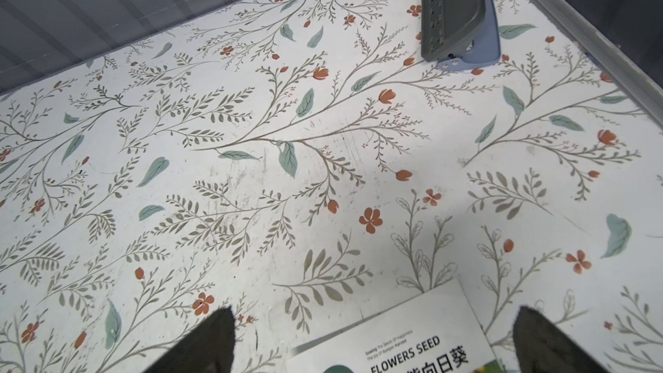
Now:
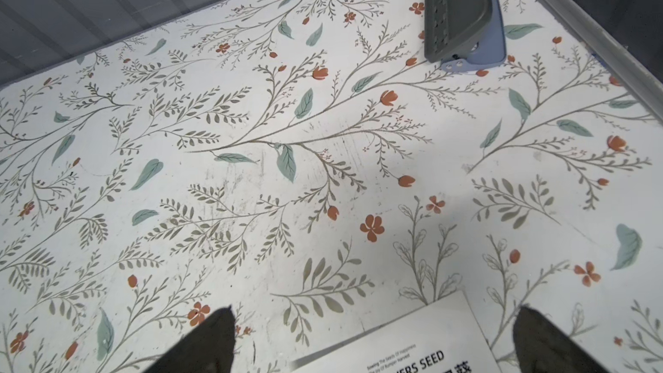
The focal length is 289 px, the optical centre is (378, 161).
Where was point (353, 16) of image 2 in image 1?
[352, 18]
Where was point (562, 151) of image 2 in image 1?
[555, 145]
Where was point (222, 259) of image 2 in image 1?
[226, 251]
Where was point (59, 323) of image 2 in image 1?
[68, 314]
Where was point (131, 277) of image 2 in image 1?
[138, 269]
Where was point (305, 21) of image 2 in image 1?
[306, 24]
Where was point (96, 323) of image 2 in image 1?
[104, 314]
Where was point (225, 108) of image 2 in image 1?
[229, 108]
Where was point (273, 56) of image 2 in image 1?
[275, 57]
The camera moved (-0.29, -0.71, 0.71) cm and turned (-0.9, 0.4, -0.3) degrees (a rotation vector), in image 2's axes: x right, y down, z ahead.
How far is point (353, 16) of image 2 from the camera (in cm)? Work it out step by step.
Same point in image 1: (352, 18)
Lens distortion: small, but non-square pixels can throw off triangulation
Depth ≈ 30.5 cm
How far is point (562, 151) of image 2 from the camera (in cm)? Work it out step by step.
Same point in image 1: (555, 145)
Lens distortion: small
Without the rotation = (555, 145) rotated by (0.9, -0.4, 0.3) degrees = (552, 141)
Parallax in x = 552 − 562 = -10 px
Pixels from centre = 552 − 378 = 174 px
Depth = (focal length × move right − pixels from centre × move ahead) ÷ parallax = (289 × (-0.29) − 174 × 0.71) ÷ (-10) = (-83.81 − 123.54) ÷ (-10) = -207.35 ÷ (-10) = 20.7 cm
